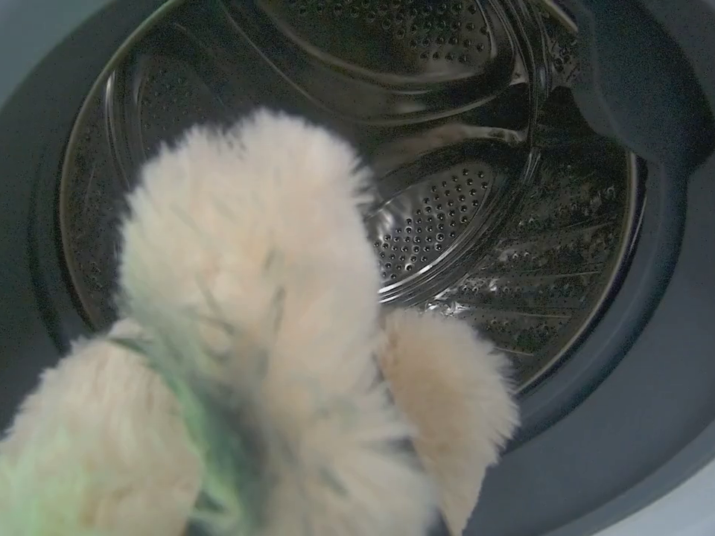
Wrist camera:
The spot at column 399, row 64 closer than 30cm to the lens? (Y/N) N.
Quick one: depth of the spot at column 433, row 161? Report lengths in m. 0.477
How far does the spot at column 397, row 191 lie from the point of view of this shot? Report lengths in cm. 48.7
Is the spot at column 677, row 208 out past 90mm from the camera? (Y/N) Y.
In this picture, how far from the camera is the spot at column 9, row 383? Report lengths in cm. 12.7
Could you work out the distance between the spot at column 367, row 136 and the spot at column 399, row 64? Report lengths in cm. 8.8
